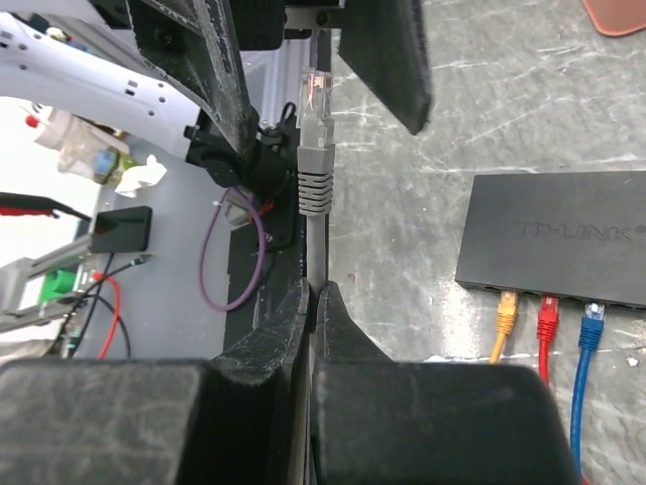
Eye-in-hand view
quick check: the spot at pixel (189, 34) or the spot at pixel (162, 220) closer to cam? The spot at pixel (189, 34)
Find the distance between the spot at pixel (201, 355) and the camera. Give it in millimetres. About 510mm
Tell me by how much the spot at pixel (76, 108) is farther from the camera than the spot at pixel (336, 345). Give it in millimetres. About 298mm
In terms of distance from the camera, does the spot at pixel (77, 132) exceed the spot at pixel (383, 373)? Yes
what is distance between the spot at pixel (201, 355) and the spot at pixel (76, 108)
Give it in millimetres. About 315mm
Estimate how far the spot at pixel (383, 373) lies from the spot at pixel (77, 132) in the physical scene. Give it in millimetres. About 890mm
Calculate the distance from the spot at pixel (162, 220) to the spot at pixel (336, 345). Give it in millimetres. About 664mm
